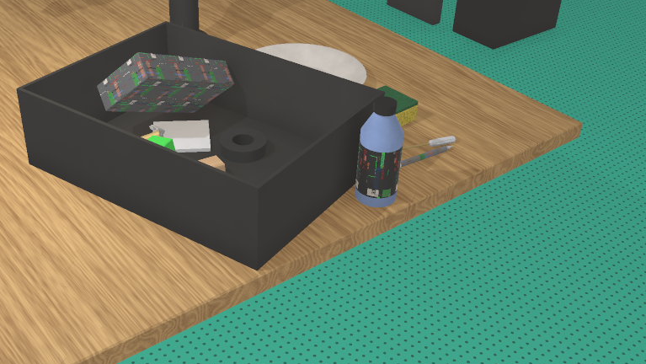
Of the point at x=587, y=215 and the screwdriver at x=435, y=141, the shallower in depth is the screwdriver at x=435, y=141.
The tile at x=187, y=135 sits 4.0 ft from the camera.
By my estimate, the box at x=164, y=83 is 3.7 ft from the camera.
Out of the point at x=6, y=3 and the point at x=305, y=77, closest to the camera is the point at x=305, y=77.
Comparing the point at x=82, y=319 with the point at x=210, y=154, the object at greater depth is the point at x=210, y=154.
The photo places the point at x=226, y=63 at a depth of 4.1 ft.
